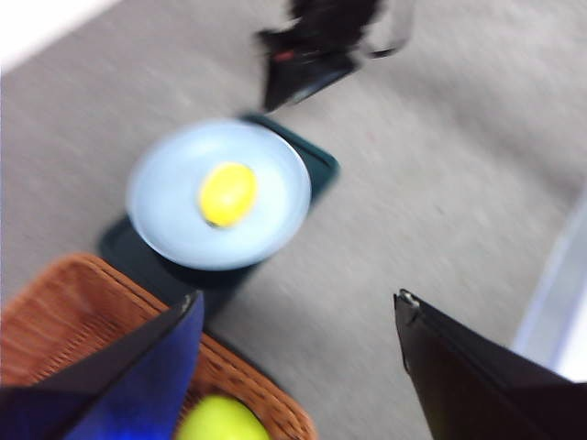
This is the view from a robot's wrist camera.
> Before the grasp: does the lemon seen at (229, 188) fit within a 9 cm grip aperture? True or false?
true
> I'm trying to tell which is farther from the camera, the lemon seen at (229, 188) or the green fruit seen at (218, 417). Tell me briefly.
That's the lemon.
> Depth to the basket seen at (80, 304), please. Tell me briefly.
I'd estimate 42.4 cm.
